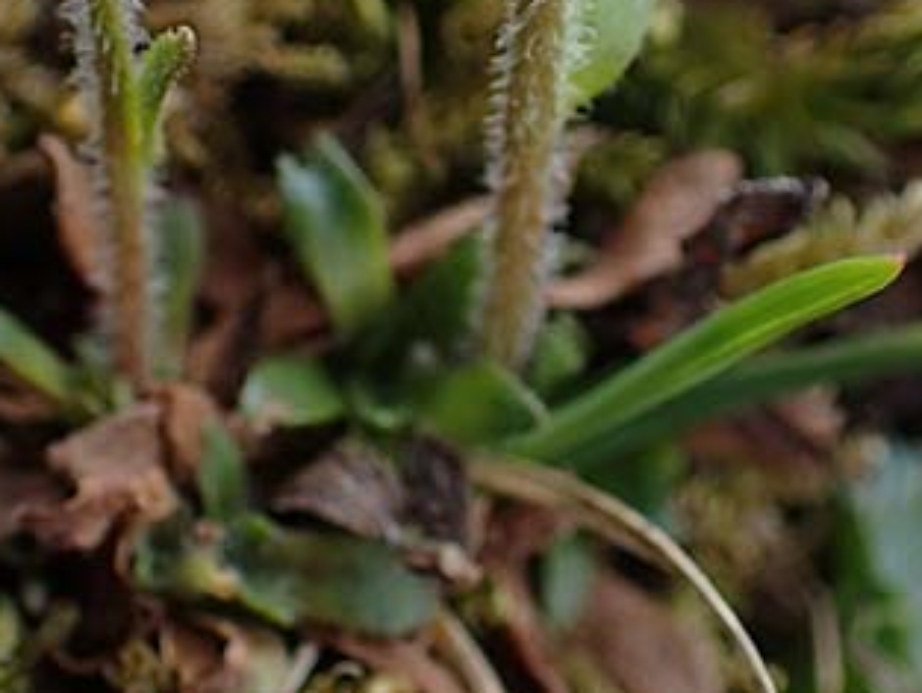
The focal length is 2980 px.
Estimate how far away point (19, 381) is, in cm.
7.6
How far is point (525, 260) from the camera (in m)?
0.075
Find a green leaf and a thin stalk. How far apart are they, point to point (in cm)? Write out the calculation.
Green leaf: at (702, 355), depth ≈ 7.1 cm
Thin stalk: at (531, 119), depth ≈ 7.2 cm
Difference in the image plane ≈ 0.7 cm
Depth difference = 7.2 - 7.1 = 0.1 cm
Distance = √(difference in the image plane² + depth difference²) = √(0.7² + 0.1²) = 0.7 cm
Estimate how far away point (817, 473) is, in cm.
8.4
